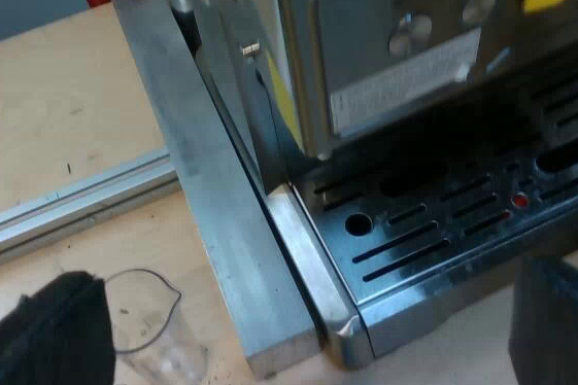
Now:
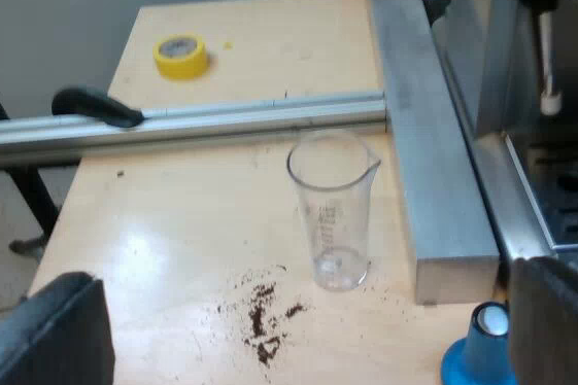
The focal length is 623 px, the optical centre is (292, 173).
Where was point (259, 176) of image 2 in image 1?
hidden
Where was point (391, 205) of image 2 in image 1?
[210, 272]
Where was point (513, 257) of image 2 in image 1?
[327, 321]
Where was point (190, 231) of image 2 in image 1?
hidden
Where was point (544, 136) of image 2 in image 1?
[325, 177]
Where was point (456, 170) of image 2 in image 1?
[258, 238]
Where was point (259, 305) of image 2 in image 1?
out of view
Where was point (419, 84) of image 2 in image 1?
[200, 139]
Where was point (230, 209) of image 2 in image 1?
hidden
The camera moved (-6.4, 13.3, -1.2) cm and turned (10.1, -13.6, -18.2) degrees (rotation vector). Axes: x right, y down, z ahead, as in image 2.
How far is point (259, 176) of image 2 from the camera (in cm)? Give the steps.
Same point in image 1: hidden, so can't triangulate
Depth by eye ≈ 53.5 cm
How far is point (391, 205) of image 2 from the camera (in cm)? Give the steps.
Same point in image 1: (210, 272)
Lens distortion: small
Corrected for the turn = (210, 272) rotated by (-10.1, 13.6, 18.2) degrees = (311, 378)
Disparity in y = 378 − 205 = 173 px
Pixels from centre = 378 − 173 = 205 px
Depth = (focal length × move down − pixels from centre × move ahead) ÷ disparity = (623 × 13.3 − 205 × (-1.2)) ÷ 173 = (8285.9 − (-246)) ÷ 173 = 8531.9 ÷ 173 = 49.3 cm
